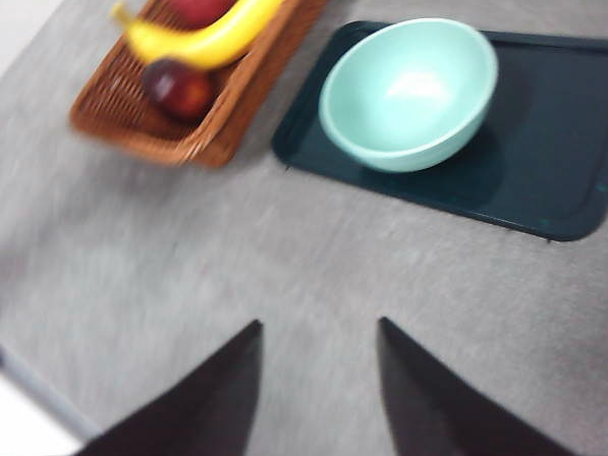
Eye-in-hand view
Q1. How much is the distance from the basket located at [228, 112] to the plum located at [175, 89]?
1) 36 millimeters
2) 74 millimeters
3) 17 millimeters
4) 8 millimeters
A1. 2)

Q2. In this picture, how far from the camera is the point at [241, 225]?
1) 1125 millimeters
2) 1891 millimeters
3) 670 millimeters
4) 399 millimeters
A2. 4)

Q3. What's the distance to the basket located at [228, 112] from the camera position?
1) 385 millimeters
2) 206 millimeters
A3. 1)

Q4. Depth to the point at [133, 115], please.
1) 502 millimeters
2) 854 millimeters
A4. 1)

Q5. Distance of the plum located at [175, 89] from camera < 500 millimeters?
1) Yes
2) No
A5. 1)

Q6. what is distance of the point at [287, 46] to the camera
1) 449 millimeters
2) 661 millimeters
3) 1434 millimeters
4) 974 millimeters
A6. 1)

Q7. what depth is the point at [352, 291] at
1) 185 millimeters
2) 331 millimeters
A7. 2)

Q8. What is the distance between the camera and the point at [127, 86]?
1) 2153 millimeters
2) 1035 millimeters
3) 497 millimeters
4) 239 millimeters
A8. 3)

